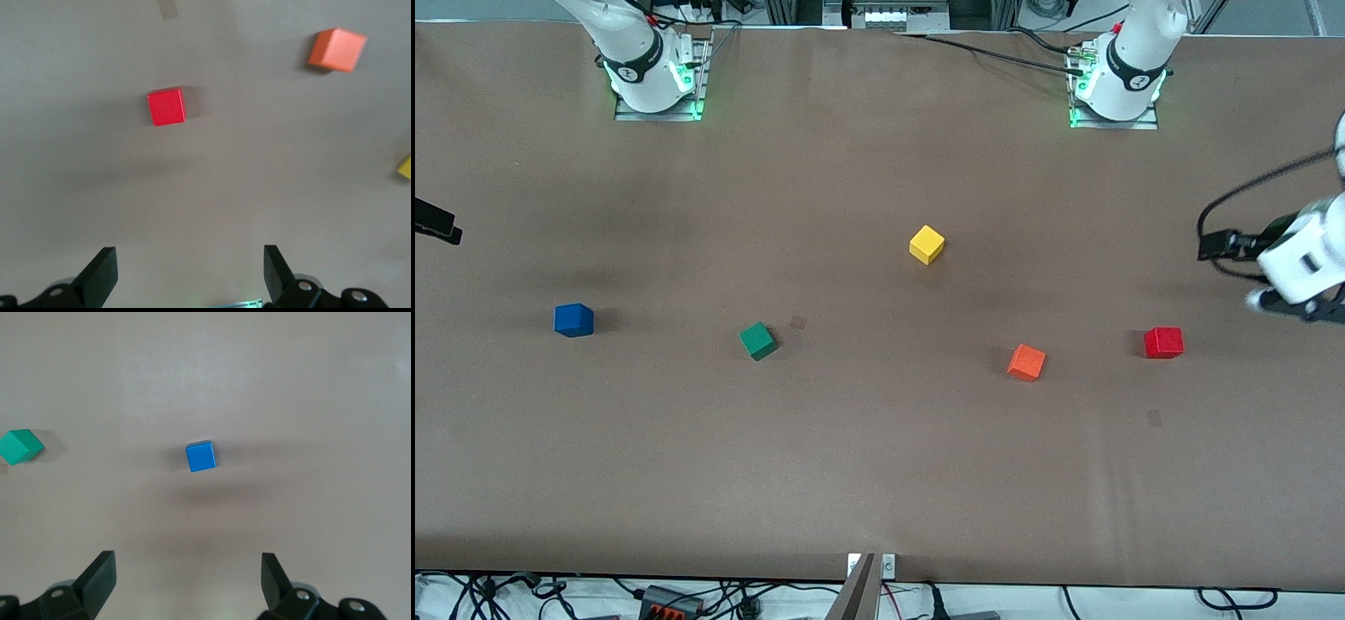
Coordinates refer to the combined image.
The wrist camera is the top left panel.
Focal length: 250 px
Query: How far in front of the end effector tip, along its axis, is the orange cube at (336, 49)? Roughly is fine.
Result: Approx. 20 centimetres.
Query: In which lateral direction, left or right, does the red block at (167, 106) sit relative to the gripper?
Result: Left.
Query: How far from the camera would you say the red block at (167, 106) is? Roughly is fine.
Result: Approx. 37 centimetres.
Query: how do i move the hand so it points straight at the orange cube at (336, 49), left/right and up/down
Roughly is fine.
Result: Right by 19 centimetres, then up by 20 centimetres.
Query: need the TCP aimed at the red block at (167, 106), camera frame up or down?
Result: Up.
